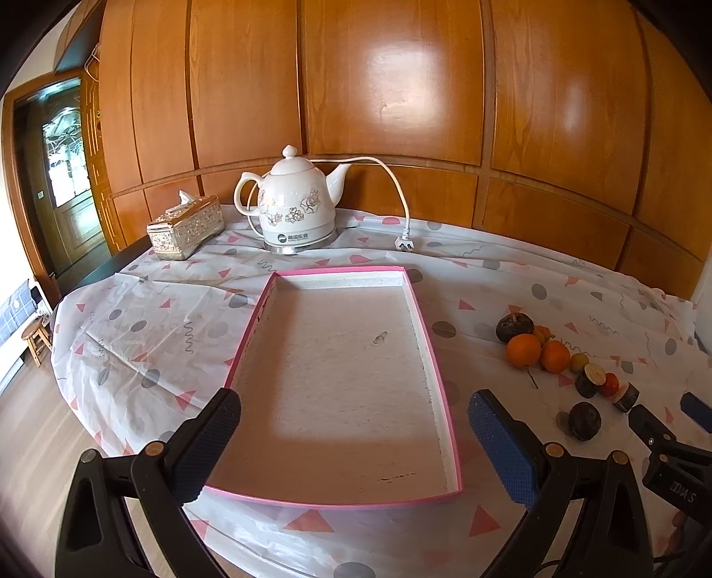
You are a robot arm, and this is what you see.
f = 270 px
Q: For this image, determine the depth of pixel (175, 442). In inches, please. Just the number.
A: 2.6
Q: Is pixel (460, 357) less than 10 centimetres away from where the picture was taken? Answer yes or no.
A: no
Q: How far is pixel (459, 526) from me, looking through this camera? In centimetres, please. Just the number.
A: 14.2
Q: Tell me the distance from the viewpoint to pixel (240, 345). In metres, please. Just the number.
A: 0.260
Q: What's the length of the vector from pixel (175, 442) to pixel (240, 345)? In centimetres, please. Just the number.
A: 20.4
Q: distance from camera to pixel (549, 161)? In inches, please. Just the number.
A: 14.4
